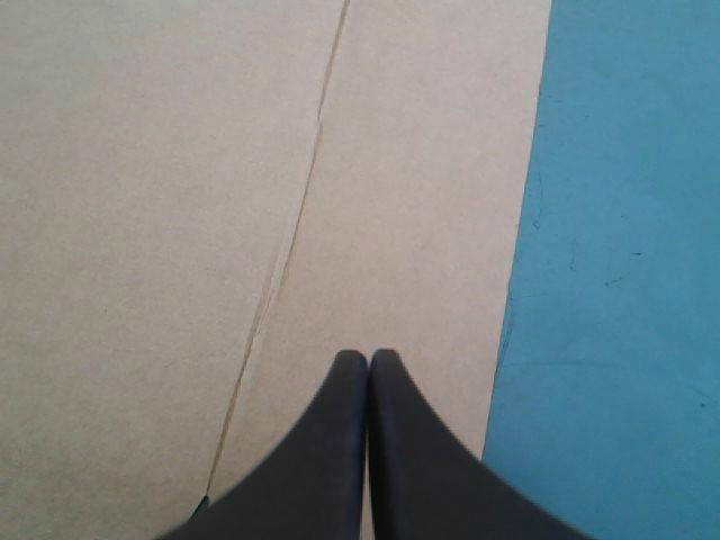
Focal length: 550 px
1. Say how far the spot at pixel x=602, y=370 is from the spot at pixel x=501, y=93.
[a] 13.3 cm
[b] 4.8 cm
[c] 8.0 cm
[a]
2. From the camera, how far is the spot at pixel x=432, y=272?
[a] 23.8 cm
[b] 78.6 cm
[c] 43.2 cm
[a]
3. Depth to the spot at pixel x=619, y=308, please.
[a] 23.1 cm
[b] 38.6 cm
[a]
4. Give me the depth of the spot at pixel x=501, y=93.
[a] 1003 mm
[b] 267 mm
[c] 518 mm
[b]
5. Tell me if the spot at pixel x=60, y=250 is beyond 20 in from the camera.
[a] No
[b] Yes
[a]
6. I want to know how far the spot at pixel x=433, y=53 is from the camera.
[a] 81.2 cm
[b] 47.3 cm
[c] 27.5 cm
[c]
